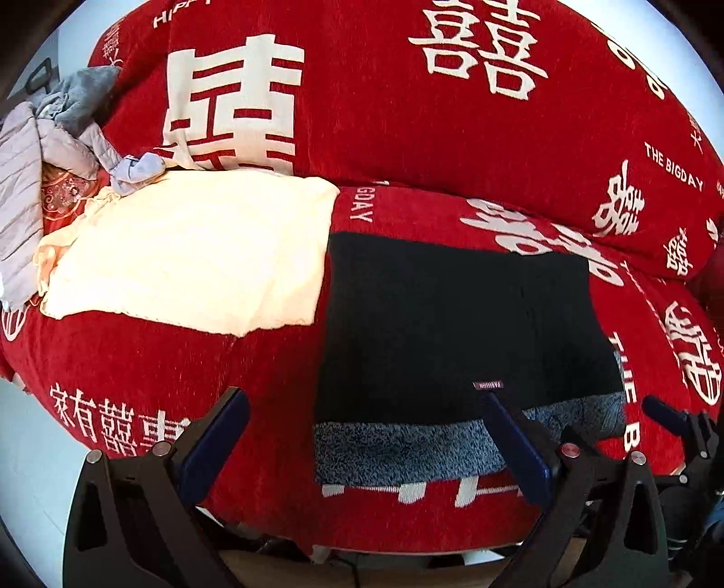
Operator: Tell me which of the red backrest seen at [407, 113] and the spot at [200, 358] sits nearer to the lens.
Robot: the spot at [200, 358]
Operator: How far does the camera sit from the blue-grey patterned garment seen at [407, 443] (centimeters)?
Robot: 14.8 centimeters
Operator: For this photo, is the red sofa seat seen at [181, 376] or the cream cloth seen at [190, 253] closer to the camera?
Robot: the red sofa seat
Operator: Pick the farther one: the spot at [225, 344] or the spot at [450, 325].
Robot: the spot at [225, 344]
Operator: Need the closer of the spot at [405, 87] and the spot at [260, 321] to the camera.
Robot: the spot at [260, 321]
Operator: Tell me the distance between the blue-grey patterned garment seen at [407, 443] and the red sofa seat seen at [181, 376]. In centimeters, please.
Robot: 21.4 centimeters
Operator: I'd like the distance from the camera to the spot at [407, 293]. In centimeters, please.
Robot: 21.3 centimeters
